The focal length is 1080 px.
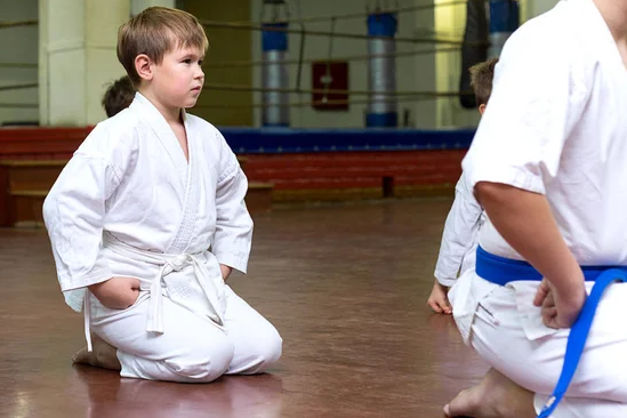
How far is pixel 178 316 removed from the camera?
2.34 meters

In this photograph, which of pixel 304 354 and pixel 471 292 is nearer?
pixel 471 292

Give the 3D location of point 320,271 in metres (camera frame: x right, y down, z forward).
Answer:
(0.03, 0.25, 4.33)

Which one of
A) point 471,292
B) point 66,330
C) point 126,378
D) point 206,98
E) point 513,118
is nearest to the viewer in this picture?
point 513,118

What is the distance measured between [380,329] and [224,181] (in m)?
0.67

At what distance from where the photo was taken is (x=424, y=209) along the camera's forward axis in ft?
26.2

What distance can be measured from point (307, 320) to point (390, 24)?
8.01m

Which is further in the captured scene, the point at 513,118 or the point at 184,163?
the point at 184,163

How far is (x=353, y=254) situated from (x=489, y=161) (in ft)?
11.7

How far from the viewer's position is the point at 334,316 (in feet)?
10.4

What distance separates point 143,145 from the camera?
93.9 inches

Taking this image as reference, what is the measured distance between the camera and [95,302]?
7.84 feet

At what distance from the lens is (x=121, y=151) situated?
92.2 inches

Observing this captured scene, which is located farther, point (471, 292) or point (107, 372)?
point (107, 372)

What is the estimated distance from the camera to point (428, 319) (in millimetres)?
3123

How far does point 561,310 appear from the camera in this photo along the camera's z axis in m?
1.55

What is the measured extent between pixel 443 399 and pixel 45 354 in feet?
3.41

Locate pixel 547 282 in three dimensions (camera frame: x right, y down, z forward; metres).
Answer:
(0.34, 0.11, 1.56)

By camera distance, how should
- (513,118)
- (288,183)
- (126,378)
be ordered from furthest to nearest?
(288,183) > (126,378) > (513,118)

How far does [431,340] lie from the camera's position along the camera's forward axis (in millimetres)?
2765

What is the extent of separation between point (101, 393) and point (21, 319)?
106 cm

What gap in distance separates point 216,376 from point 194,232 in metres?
0.32

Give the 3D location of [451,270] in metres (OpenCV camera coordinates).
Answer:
(0.40, 0.18, 3.16)
